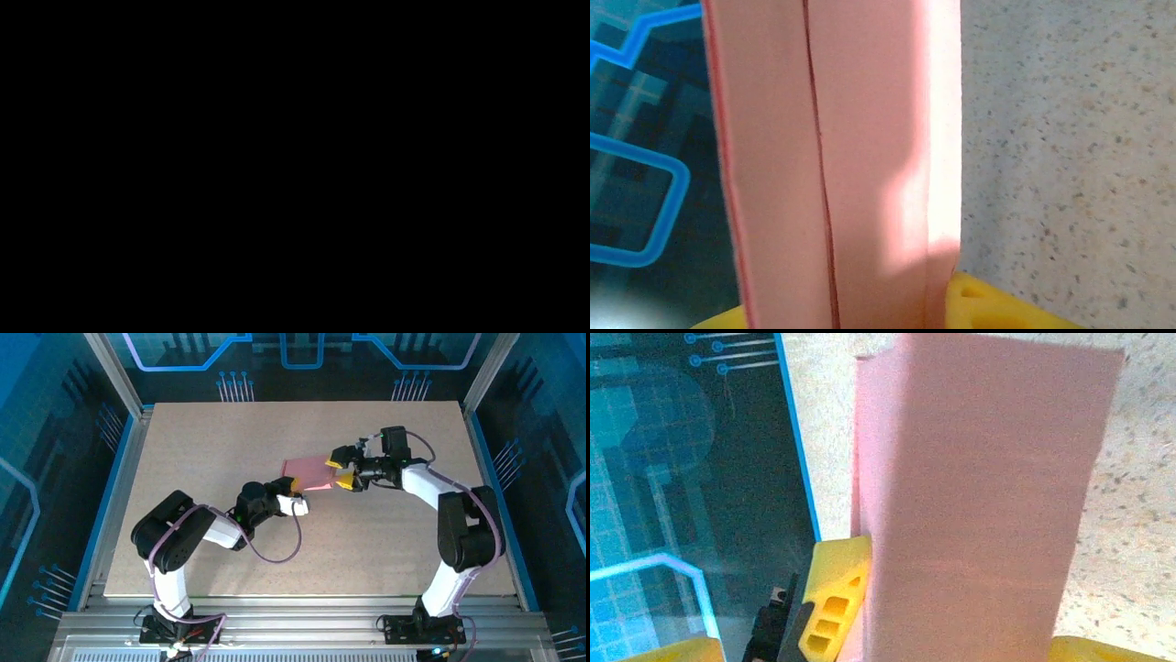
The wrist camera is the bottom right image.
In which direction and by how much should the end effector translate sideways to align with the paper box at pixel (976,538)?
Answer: right 1.7 cm
